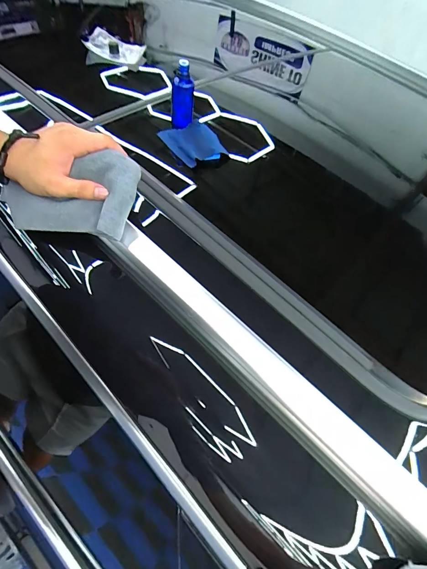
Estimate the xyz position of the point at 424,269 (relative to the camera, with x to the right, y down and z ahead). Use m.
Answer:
(1.347, -0.098, 2.031)

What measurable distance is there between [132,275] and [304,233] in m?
1.792

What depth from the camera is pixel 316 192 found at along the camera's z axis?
166.1 cm

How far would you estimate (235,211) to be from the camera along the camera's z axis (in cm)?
191.5

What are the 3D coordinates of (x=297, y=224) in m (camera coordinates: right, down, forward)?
(0.514, -0.368, 1.951)

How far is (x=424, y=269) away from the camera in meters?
2.030

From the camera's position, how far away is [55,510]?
1.879ft

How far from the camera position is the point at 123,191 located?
1.191ft

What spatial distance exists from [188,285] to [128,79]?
5.221 feet

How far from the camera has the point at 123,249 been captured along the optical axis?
1.257ft

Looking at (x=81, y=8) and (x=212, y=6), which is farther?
(x=81, y=8)

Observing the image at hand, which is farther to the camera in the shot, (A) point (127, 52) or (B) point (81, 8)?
(B) point (81, 8)

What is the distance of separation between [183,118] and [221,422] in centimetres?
46.7

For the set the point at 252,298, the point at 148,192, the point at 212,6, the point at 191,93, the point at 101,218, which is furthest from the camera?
the point at 212,6

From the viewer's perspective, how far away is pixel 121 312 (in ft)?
1.401

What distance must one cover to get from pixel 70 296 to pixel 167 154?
3.732ft

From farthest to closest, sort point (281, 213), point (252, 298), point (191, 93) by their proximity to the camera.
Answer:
point (281, 213) > point (191, 93) > point (252, 298)

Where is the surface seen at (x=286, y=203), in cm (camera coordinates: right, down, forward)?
(41.0, -45.8, 178.8)

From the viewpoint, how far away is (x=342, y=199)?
1.680 m

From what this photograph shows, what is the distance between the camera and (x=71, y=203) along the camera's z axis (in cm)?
38.0

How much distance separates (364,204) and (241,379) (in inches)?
63.76

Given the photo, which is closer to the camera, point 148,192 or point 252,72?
point 148,192

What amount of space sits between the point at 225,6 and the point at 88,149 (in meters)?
1.250
